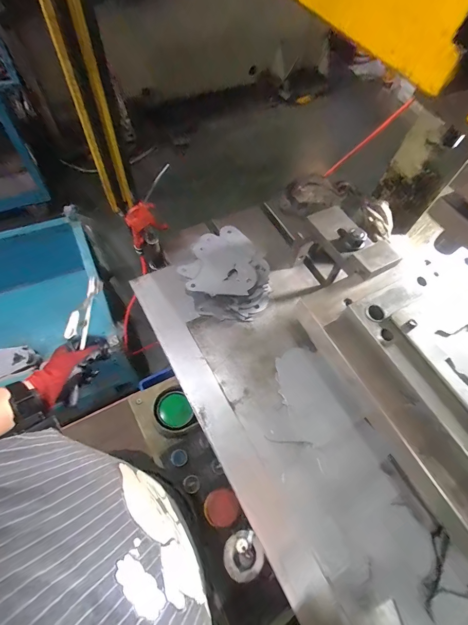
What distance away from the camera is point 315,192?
0.824m

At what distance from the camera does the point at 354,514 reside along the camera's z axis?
50.3 centimetres

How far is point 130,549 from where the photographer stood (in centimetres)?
24.3

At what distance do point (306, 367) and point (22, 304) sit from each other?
63.71 inches

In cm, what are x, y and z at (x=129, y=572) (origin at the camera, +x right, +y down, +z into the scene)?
(-7.7, 19.2, 22.7)

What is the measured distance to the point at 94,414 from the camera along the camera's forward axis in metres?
1.287

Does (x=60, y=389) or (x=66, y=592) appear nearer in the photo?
(x=66, y=592)

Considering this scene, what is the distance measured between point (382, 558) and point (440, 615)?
89mm

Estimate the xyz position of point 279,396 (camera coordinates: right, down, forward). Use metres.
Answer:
(0.086, 0.158, 0.582)

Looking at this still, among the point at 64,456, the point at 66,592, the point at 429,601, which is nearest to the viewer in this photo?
the point at 66,592

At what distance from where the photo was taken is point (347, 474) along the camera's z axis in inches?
20.57

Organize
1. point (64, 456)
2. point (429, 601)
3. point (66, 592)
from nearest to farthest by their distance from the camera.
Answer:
point (66, 592) → point (64, 456) → point (429, 601)

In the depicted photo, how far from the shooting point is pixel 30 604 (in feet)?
0.573

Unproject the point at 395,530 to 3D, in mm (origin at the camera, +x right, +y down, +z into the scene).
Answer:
(259, 349, 495)

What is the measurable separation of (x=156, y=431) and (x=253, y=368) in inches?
8.86

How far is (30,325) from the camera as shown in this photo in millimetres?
1704

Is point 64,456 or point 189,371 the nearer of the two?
point 64,456

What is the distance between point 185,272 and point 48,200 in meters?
1.960

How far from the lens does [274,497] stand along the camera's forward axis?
1.673ft

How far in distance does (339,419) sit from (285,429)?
0.323 feet

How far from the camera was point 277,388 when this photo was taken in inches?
23.21

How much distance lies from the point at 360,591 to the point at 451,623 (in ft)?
0.406

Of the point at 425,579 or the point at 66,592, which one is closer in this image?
the point at 66,592
